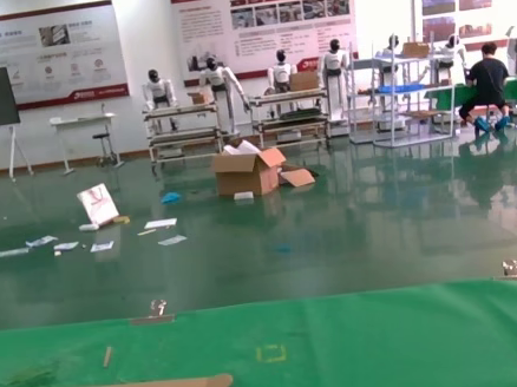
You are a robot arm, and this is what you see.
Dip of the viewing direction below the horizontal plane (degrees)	12
